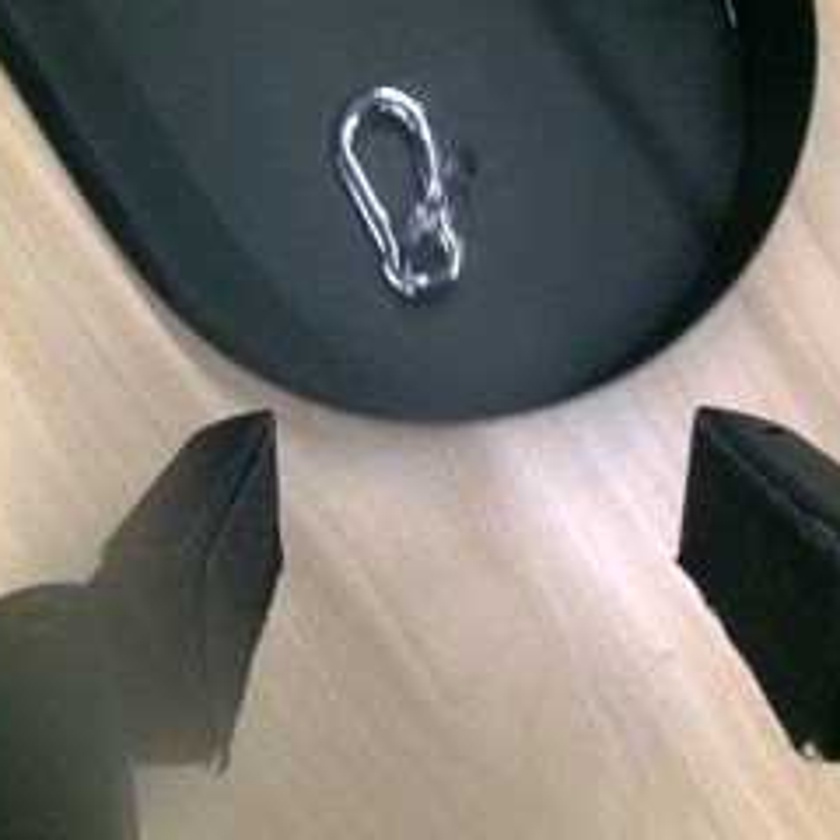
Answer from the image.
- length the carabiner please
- 5.0 cm
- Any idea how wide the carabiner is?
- 2.1 cm
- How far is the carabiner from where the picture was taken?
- 18.1 cm
